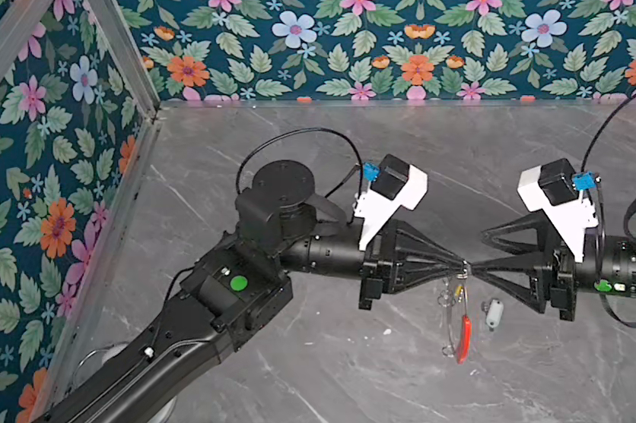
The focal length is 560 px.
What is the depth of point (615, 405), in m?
0.839
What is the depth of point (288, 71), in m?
1.202
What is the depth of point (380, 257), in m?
0.522
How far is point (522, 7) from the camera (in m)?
1.088
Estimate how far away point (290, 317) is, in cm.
92.3
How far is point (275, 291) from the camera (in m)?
0.520
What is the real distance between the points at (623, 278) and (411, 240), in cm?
19.9
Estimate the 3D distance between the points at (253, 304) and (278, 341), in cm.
44.1
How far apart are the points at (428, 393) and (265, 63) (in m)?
0.730
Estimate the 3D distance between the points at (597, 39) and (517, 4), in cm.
19.9
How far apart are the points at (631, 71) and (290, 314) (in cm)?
87.1
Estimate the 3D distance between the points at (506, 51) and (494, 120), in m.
0.150
